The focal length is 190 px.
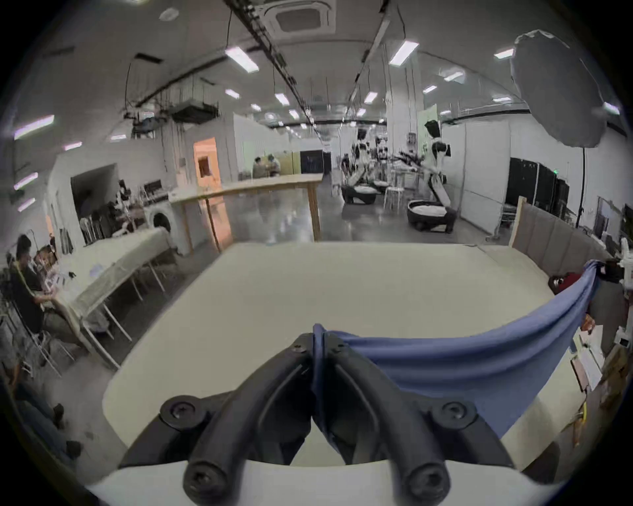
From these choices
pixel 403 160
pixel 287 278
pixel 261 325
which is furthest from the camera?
pixel 403 160

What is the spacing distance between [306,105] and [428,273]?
8.441 meters

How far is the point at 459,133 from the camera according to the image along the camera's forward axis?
2.250 m

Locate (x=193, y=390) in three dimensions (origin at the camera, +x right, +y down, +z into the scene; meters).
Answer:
(-0.317, 0.351, 0.324)

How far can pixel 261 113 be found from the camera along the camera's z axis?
6.107m

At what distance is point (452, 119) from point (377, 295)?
10.078m

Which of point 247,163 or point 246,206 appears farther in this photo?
point 247,163

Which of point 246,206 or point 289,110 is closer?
point 246,206

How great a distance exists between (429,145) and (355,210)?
5.813ft

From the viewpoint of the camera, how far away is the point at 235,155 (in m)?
5.580

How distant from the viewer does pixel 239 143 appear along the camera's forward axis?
18.421ft

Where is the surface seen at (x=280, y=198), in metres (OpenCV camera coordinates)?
(-1.024, -1.538, 5.030)

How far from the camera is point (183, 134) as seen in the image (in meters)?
5.065

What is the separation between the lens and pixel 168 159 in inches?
194.24

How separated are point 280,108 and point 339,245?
7.875 m

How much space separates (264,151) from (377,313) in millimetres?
8079

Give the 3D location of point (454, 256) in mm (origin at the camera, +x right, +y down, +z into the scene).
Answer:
(746, 14, 842)

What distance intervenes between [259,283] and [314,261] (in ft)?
0.909

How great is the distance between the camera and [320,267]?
0.837m

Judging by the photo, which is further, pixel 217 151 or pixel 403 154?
pixel 217 151

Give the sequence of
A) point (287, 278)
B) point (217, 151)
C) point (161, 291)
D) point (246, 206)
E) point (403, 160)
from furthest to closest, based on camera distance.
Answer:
1. point (217, 151)
2. point (246, 206)
3. point (403, 160)
4. point (161, 291)
5. point (287, 278)

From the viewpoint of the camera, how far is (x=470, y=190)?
7.731 ft

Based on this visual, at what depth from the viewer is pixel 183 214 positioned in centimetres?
186.3
